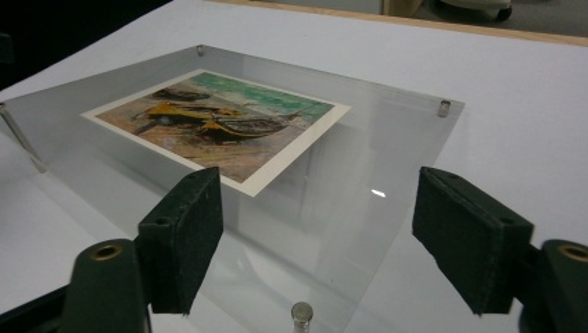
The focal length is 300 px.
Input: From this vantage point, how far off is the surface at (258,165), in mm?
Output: Approx. 182 mm
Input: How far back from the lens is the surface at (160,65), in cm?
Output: Approx. 39.3 cm
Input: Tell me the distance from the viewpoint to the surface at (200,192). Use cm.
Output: Approx. 8.1 cm
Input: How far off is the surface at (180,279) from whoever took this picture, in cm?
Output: Approx. 6.7 cm
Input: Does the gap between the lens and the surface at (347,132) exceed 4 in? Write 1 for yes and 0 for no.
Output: 1
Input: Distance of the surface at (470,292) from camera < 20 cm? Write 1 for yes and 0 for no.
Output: 1
